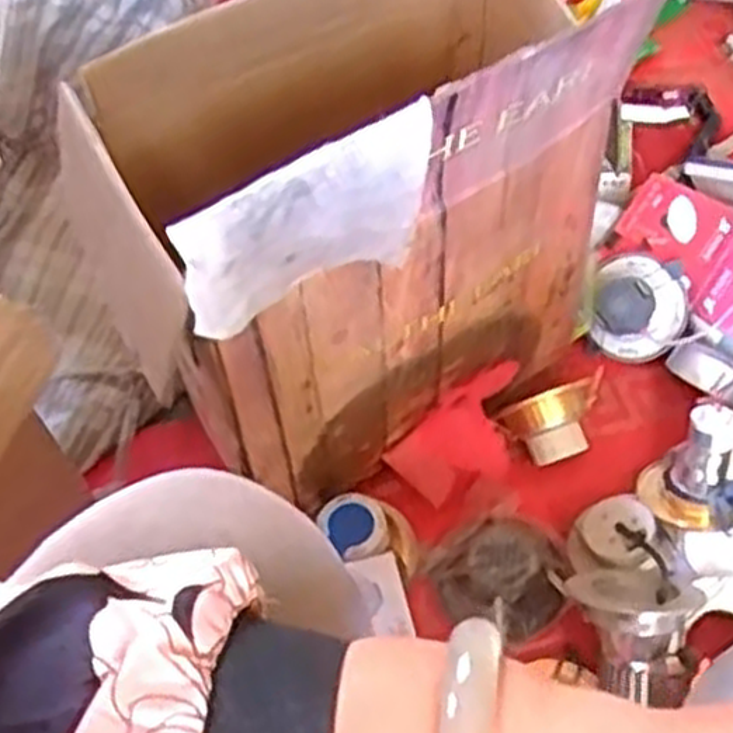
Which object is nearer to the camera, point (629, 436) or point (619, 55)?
point (619, 55)

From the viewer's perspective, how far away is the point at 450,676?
268mm

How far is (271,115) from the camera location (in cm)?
83.0

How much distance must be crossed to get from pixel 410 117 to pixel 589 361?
0.504 meters

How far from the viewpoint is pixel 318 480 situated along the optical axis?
82.9 centimetres

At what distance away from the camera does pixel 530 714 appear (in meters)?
0.260

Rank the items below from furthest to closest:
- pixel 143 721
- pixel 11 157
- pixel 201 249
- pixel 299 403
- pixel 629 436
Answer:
pixel 11 157, pixel 629 436, pixel 299 403, pixel 201 249, pixel 143 721

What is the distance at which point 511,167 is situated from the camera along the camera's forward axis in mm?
612

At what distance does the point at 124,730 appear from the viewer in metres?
0.258

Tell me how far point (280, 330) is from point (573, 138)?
0.223 m

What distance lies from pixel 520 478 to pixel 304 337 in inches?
12.82

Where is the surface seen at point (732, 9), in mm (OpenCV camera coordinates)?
(433, -423, 1191)

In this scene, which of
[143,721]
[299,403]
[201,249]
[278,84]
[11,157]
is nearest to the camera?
[143,721]

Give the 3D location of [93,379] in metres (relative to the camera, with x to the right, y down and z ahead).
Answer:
(-0.250, 0.012, 0.947)

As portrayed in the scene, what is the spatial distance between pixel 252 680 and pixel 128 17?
2.824 ft

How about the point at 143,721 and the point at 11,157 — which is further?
the point at 11,157

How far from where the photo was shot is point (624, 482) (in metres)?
0.892

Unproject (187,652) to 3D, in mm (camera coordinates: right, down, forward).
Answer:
(-46, 73, 267)

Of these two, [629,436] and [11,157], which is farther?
[11,157]

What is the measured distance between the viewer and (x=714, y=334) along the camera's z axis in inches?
35.58

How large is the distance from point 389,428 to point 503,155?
28.2 centimetres

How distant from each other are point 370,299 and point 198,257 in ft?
0.597

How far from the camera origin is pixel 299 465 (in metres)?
0.788
